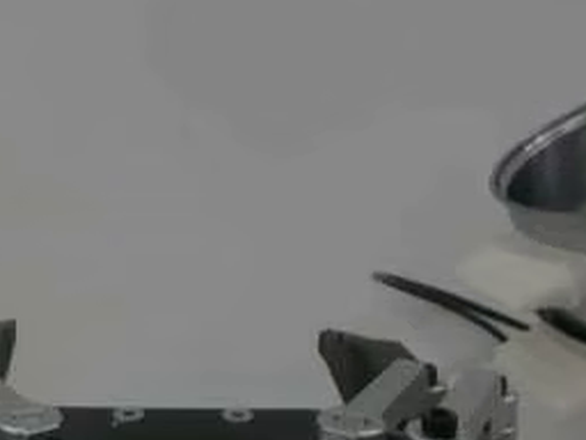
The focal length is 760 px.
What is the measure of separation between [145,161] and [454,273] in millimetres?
292

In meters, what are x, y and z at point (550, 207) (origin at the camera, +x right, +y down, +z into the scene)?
(0.162, -0.010, 0.537)

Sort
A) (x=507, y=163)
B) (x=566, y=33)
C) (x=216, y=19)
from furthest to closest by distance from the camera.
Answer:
(x=566, y=33)
(x=216, y=19)
(x=507, y=163)

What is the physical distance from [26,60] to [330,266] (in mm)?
320

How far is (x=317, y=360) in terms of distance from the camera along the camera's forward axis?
2.314 ft

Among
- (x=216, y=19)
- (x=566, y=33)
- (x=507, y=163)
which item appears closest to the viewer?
(x=507, y=163)

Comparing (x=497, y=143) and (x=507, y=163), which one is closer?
(x=507, y=163)

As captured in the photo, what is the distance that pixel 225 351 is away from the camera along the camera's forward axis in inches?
26.89

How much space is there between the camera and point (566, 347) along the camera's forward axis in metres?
0.461

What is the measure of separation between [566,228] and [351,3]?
31.5cm

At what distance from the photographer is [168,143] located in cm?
63.9

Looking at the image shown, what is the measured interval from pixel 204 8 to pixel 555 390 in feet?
1.262

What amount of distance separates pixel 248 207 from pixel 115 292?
13.7cm

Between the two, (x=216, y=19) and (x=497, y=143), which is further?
(x=497, y=143)

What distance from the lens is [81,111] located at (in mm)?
616

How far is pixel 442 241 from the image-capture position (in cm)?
71.2

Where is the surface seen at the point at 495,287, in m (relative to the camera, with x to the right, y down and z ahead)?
(0.106, 0.035, 0.445)

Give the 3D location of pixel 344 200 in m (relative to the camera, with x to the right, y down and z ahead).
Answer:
(0.041, -0.018, 0.685)

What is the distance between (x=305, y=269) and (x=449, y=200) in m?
0.141

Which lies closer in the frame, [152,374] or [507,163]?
[507,163]

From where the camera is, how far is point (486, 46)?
69.3 cm

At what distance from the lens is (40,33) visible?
598 millimetres

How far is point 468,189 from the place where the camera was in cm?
71.0
